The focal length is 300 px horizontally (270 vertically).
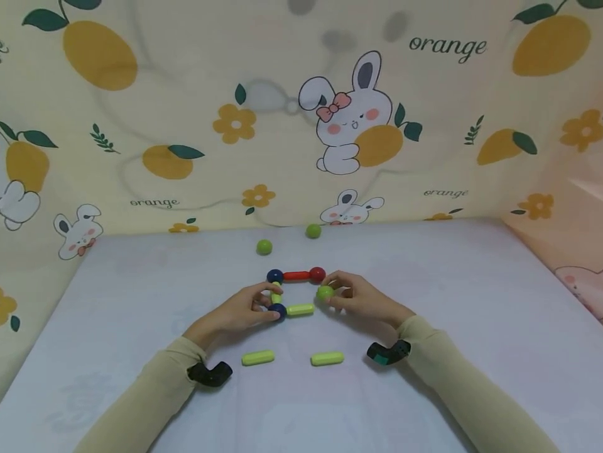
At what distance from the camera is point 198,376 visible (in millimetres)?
426

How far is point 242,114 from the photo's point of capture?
466 mm

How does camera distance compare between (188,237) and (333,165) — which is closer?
(333,165)

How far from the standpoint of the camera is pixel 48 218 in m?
0.525

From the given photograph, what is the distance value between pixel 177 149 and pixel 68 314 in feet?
1.286

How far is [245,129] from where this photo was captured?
0.488m

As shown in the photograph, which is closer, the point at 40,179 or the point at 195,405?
the point at 195,405

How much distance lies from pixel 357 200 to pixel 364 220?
0.089m

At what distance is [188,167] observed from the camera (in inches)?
20.88

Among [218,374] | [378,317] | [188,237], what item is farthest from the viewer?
[188,237]

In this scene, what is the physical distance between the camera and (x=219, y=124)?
1.556 feet

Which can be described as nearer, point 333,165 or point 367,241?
point 333,165

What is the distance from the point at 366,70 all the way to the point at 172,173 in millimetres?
368

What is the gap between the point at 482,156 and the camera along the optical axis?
1.970 feet

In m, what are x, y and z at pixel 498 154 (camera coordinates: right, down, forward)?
(0.373, -0.152, 0.599)

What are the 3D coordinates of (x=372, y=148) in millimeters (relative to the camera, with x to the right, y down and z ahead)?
(126, -154, 547)

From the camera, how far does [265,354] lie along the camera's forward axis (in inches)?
19.18

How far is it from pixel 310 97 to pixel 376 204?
32.1 cm

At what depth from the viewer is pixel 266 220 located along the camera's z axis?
0.707 metres

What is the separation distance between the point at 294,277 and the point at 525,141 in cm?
49.9

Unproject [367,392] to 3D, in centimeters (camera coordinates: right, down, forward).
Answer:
(9.8, 27.5, 45.7)

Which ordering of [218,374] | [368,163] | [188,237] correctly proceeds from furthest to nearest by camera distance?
1. [188,237]
2. [368,163]
3. [218,374]

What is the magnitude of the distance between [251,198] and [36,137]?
0.377 m
